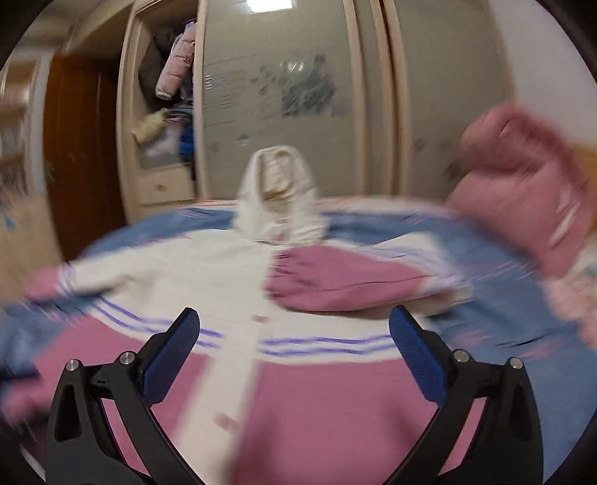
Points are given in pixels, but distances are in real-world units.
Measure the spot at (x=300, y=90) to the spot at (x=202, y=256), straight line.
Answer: Around 878 millimetres, point to point.
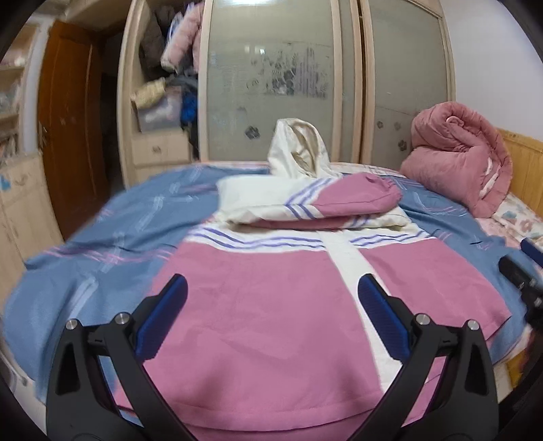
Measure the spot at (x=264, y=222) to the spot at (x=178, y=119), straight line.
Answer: Around 1081 millimetres, point to point.
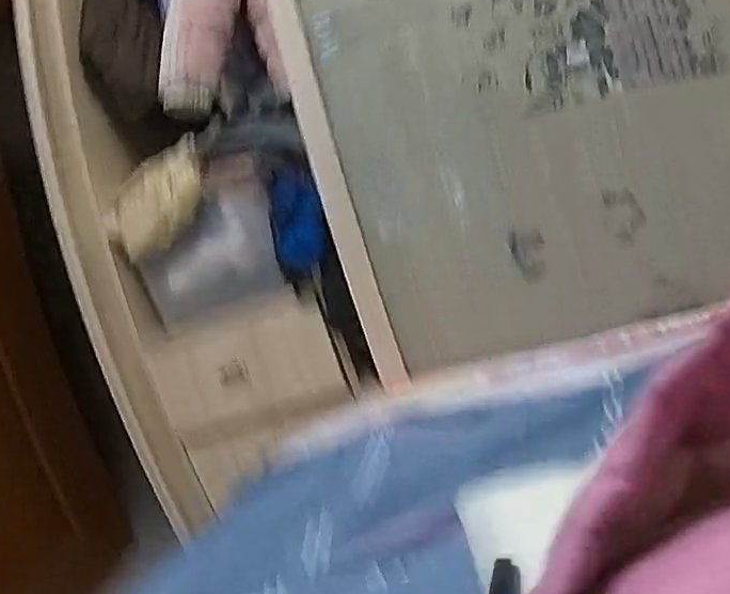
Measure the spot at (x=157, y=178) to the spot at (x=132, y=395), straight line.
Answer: Around 441 millimetres, point to point.
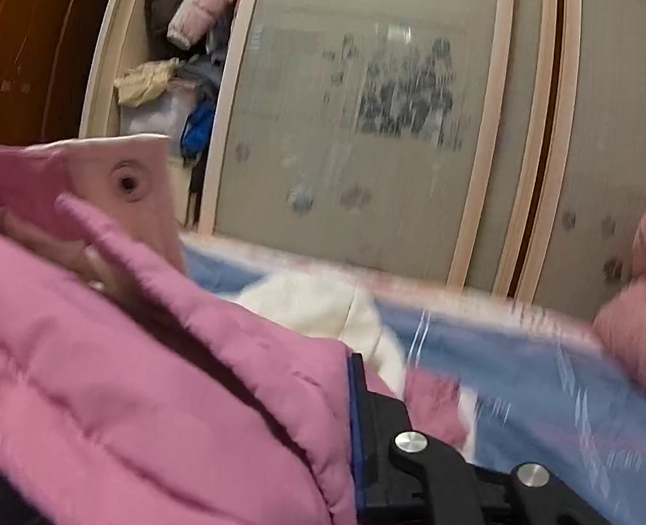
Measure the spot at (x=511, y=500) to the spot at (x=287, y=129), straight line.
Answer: Around 1141 millimetres, point to point.
